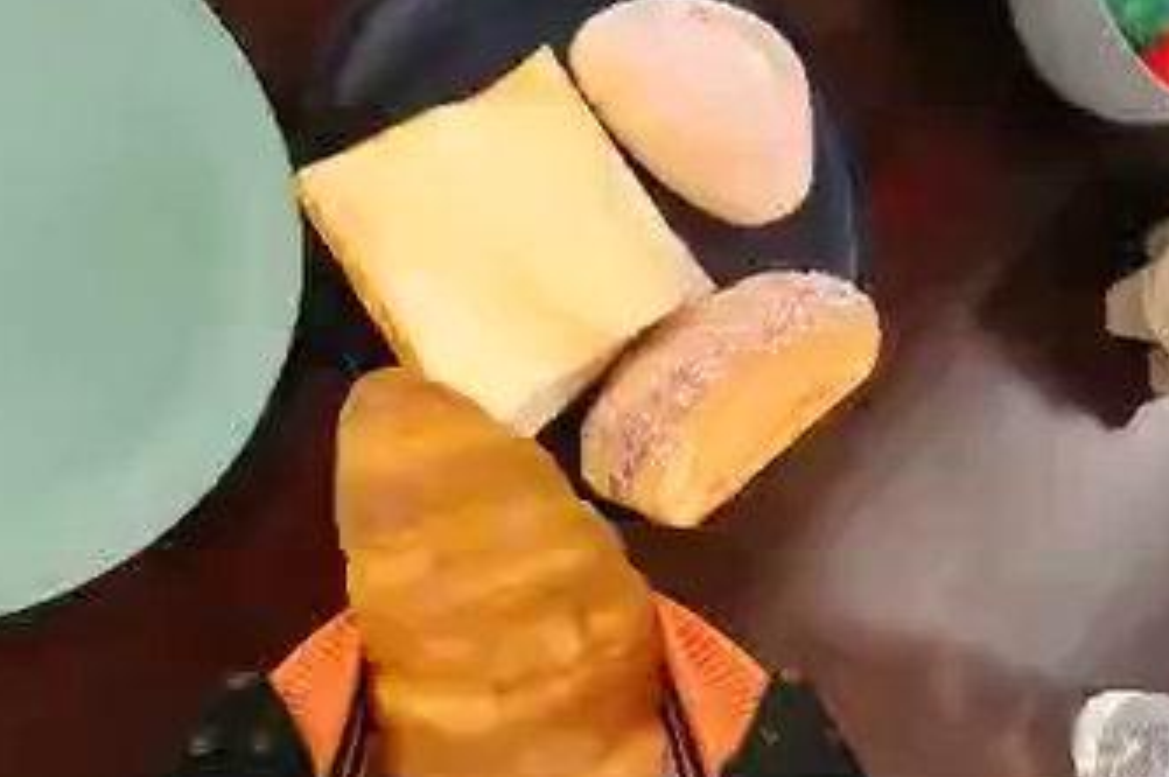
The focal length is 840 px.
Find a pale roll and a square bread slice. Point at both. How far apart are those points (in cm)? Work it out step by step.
Pale roll: pixel (694, 110), depth ≈ 32.2 cm
Square bread slice: pixel (498, 246), depth ≈ 30.5 cm
Difference across the image ≈ 9.5 cm
Depth difference = 32.2 − 30.5 = 1.7 cm
Straight-line distance = √(difference across the image² + depth difference²) = √(9.5² + 1.7²) = 9.7 cm
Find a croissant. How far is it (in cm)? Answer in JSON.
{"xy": [505, 649], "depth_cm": 16.0}
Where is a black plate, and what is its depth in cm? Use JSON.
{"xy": [432, 15], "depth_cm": 33.0}
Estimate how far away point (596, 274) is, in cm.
31.6
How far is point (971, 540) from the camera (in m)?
0.42
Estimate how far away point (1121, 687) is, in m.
0.45
